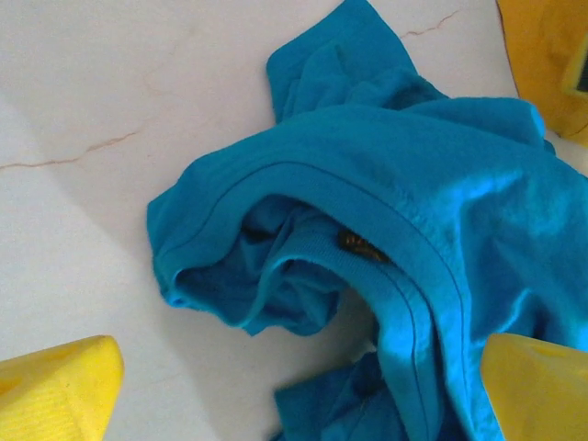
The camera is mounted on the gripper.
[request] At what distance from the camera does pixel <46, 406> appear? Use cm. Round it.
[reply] 7 centimetres.
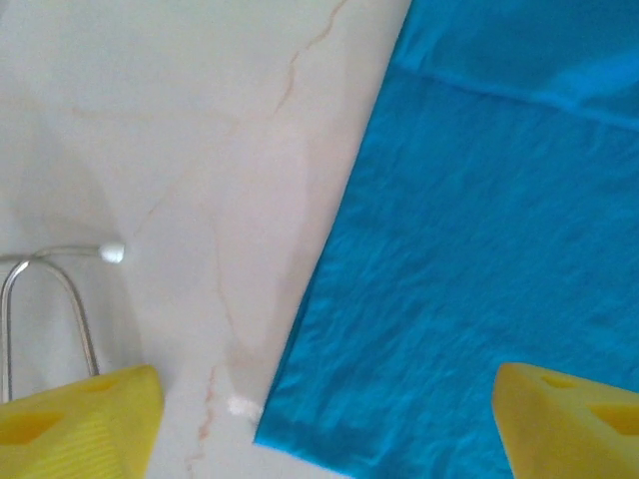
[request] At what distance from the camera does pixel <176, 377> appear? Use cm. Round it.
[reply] 24 centimetres.
